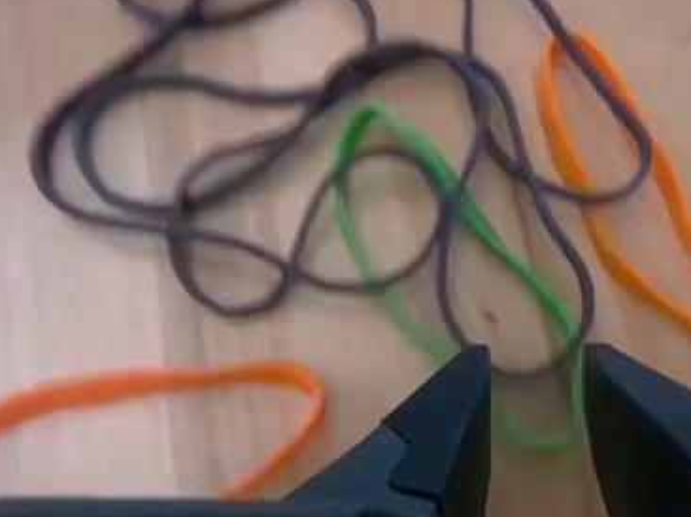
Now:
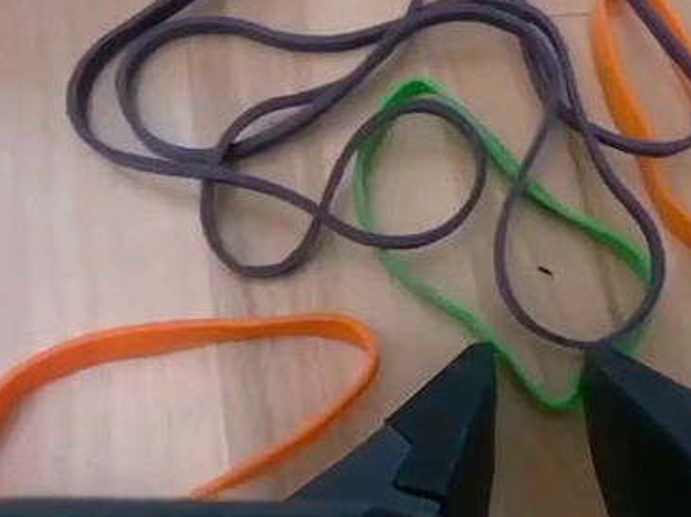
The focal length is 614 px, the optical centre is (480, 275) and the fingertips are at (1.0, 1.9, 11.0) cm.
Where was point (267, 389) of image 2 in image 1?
[216, 436]
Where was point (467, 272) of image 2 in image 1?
[415, 319]
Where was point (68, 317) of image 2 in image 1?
[20, 368]
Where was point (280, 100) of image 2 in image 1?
[232, 153]
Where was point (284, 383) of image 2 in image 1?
[232, 431]
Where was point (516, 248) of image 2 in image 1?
[461, 298]
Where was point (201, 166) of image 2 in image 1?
[156, 219]
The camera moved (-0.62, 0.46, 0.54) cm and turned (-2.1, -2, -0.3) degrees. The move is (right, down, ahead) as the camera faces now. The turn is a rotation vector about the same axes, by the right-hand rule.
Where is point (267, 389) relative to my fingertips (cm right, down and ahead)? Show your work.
Same point in image 1: (216, 436)
Lens distortion: small
With the camera's turn undone = (216, 436) rotated by (2.1, 2, 0.3) degrees = (242, 409)
Shift in x = 242 - 267 = -25 px
Pixels from centre = 242 - 480 = -238 px
Depth = (focal length × move right - pixels from centre × move ahead) / shift = (614 × (-0.62) - (-238) × 0.54) / (-25) = (-380.68 - (-128.52)) / (-25) = -252.16 / (-25) = 10.1 cm
Right of the camera = (x - centre x) × depth / focal length = (267 - 480) × 10.1 / 614 = -3.5 cm
Down from the camera = (y - centre y) × depth / focal length = (389 - 275) × 10.1 / 614 = 1.9 cm
Offset = (right, down, depth) - fingertips = (-3.5, 1.9, 10.1) - (1.0, 1.9, 11.0) = (-4.5, 0.0, -0.9) cm
Between the fingers? maybe
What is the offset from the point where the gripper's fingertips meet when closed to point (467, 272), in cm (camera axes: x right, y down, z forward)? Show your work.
Same point in image 1: (415, 319)
Lens distortion: small
With the camera's turn undone = (415, 319) rotated by (2.1, 2, 0.3) degrees = (437, 296)
Shift in x = 437 - 467 = -30 px
Pixels from centre = 437 - 480 = -43 px
Depth = (focal length × move right - pixels from centre × move ahead) / shift = (614 × (-0.62) - (-43) × 0.54) / (-30) = (-380.68 - (-23.22)) / (-30) = -357.46 / (-30) = 11.9 cm
Right of the camera = (x - centre x) × depth / focal length = (467 - 480) × 11.9 / 614 = -0.3 cm
Down from the camera = (y - centre y) × depth / focal length = (272 - 275) × 11.9 / 614 = -0.1 cm
Offset = (right, down, depth) - fingertips = (-0.3, -0.1, 11.9) - (1.0, 1.9, 11.0) = (-1.3, -2.0, 0.9) cm
Between the fingers? no
